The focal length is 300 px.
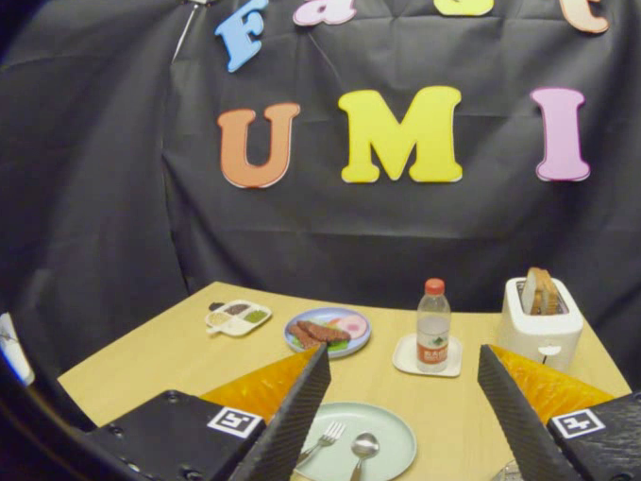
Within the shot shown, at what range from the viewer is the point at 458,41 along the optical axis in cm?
60.8

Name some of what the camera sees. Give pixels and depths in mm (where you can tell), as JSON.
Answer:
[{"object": "pale green plate", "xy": [384, 426], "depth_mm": 384}, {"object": "water bottle", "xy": [431, 323]}, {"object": "wooden table", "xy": [459, 446]}, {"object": "fork", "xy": [324, 441]}, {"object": "toaster", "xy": [540, 323], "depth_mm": 357}, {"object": "small divided dish", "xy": [238, 317], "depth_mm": 766}]

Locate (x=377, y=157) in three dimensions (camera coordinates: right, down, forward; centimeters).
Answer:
(14.9, -26.1, 79.7)

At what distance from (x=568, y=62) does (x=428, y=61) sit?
0.420 meters

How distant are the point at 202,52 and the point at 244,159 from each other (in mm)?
597

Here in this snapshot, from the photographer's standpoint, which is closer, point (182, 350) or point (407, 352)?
point (407, 352)

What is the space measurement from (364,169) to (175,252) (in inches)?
33.87

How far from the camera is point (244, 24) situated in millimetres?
853

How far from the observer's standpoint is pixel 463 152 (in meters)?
0.696

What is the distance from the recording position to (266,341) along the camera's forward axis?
2.267 ft

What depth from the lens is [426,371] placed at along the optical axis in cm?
51.0

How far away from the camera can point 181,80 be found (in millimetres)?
970

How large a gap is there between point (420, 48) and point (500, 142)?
1.284ft

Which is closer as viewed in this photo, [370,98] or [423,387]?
[423,387]

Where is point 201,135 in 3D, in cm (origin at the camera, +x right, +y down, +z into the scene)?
(-46.9, -41.5, 100.5)

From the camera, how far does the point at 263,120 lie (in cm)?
90.1

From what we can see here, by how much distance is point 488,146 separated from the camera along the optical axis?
26.02 inches
